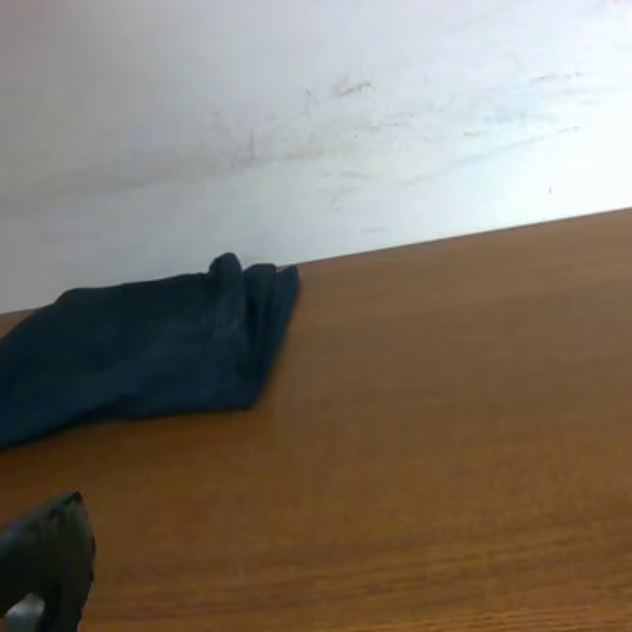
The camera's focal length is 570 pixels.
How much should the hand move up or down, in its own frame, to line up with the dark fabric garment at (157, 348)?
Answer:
157 millimetres down.
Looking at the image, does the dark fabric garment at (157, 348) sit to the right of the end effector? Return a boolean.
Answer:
False
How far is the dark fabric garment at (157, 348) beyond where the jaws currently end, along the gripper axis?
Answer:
Approximately 339 millimetres.
